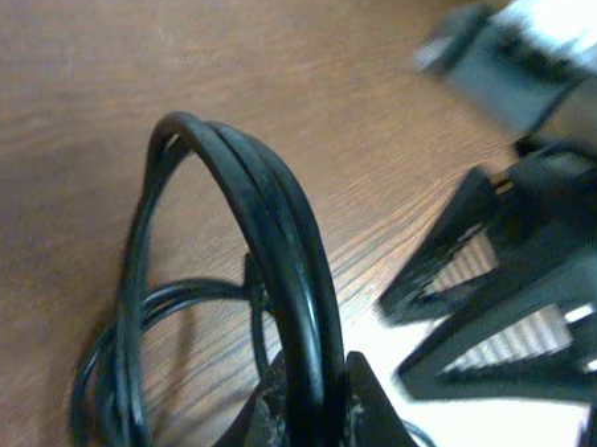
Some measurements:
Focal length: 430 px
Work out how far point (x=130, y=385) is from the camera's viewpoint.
about 20.1 centimetres
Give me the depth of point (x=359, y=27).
about 44.9 centimetres
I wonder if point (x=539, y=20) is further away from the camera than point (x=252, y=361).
no
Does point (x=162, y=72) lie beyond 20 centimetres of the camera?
yes
